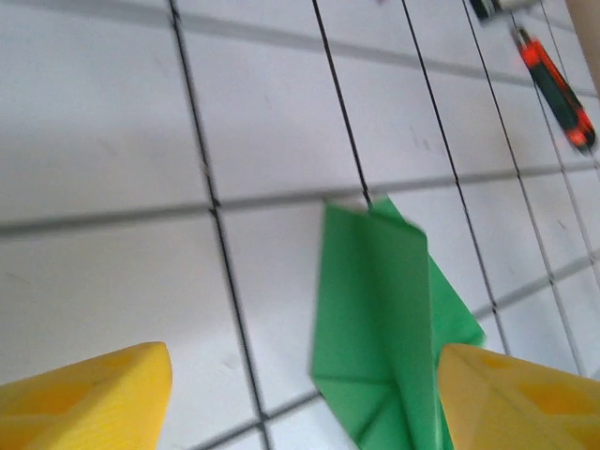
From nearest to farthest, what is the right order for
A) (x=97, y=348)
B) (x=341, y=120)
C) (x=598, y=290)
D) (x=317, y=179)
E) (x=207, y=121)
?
1. (x=97, y=348)
2. (x=207, y=121)
3. (x=317, y=179)
4. (x=341, y=120)
5. (x=598, y=290)

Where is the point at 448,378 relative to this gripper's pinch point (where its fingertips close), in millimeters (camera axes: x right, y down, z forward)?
(35, 2, -5)

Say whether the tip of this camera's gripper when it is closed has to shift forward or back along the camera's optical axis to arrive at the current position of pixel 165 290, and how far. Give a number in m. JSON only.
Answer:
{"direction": "forward", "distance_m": 0.063}

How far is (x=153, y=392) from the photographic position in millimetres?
84

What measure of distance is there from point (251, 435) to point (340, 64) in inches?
8.79

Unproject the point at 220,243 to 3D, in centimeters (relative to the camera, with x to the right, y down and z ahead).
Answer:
(-3.6, 0.8, 17.5)

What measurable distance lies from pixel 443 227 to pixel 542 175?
18.2 centimetres

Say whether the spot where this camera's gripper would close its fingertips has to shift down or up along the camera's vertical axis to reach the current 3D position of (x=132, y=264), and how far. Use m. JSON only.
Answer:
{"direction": "up", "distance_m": 0.019}

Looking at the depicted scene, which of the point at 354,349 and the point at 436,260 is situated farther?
the point at 436,260

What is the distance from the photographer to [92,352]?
13.8 centimetres

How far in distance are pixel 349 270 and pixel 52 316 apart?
14.2cm

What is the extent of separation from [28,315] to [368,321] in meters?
0.159

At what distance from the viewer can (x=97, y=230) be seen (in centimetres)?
14.8

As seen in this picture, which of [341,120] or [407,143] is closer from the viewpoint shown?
[341,120]

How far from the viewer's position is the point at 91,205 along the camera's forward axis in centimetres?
14.9

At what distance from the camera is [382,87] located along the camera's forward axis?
0.265 meters

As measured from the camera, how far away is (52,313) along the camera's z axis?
134 mm

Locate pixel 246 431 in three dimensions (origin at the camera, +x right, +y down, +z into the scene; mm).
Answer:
(-23, 90, 161)

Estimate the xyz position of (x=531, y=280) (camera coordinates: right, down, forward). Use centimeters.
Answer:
(19.9, 4.6, 31.4)

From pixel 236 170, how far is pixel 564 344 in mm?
323

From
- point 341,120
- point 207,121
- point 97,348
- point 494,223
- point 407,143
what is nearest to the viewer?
point 97,348

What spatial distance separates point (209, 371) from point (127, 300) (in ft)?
0.150

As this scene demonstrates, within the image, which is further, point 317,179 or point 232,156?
point 317,179

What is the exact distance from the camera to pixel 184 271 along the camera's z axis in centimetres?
16.3

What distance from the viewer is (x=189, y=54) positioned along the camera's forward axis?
7.41 inches

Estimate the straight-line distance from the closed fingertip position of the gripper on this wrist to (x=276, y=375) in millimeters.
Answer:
89

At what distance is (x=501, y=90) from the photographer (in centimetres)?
36.3
